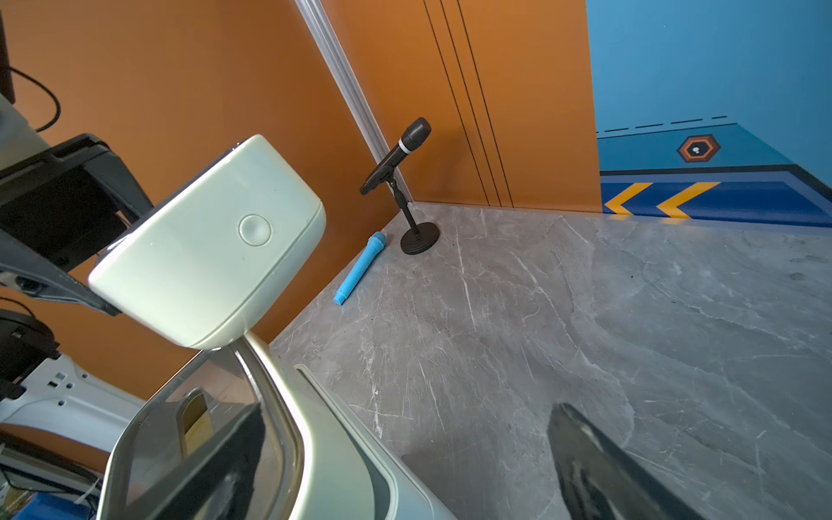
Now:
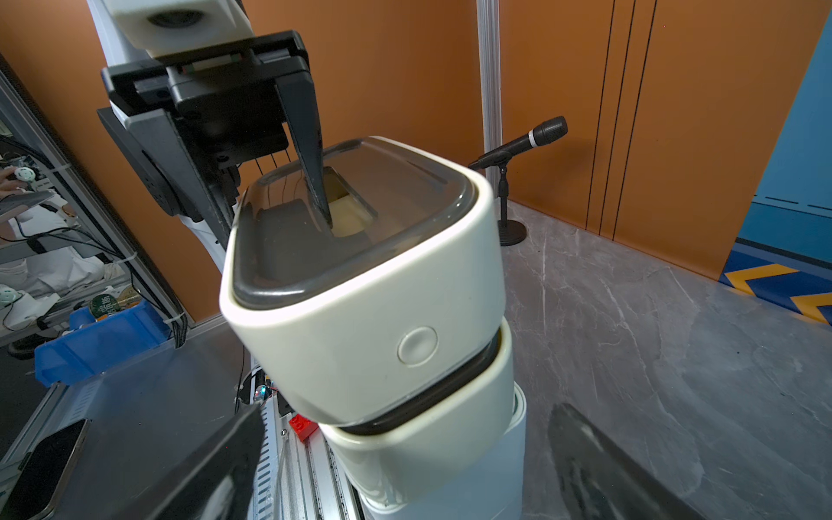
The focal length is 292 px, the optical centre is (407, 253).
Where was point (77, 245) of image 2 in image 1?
out of view
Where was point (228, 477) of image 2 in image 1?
on the gripper
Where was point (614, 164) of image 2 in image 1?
[486, 141]
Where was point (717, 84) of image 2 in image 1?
[531, 48]
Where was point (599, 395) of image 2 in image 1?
[533, 373]
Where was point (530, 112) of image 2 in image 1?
[402, 123]
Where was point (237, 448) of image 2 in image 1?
on the gripper
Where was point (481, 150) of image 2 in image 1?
[375, 166]
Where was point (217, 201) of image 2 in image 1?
moved
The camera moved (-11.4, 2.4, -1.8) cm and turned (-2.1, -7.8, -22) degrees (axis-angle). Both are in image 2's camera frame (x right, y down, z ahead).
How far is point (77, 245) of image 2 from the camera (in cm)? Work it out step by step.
Match in image 1: out of view, so can't triangulate
Estimated depth ≈ 59.4 cm
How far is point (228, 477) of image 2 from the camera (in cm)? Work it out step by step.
Match in image 1: it moves with the camera, so can't triangulate
Estimated depth ≈ 7.4 cm
